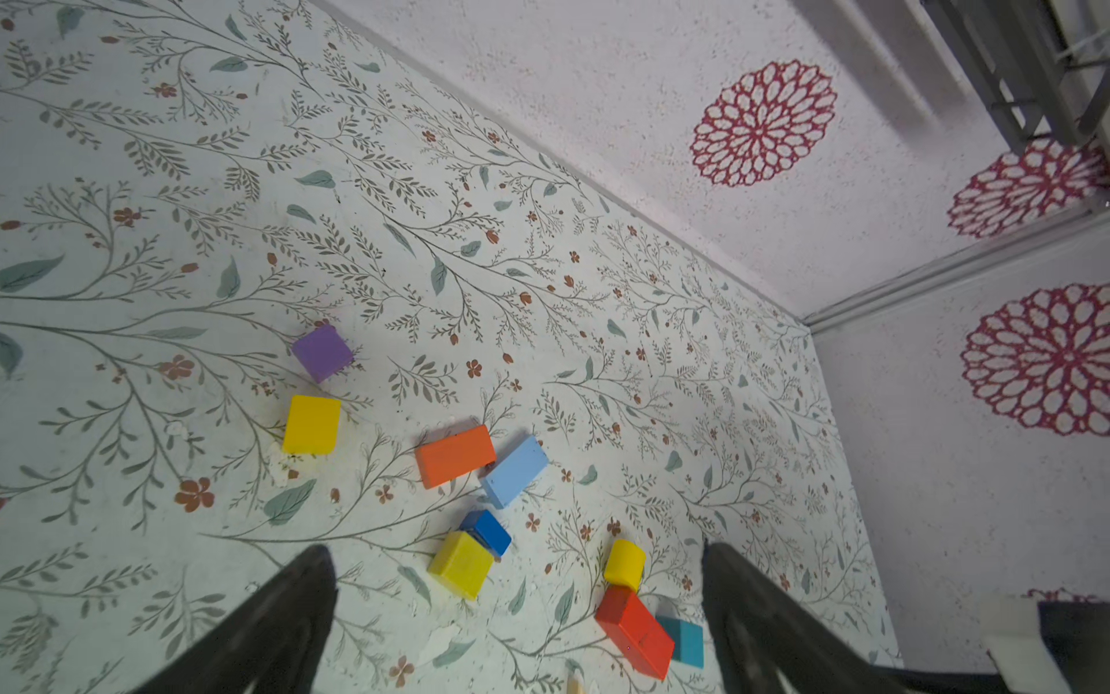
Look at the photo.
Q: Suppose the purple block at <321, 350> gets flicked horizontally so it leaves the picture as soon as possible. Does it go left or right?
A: left
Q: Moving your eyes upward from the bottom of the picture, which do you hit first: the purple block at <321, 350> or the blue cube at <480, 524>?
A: the blue cube
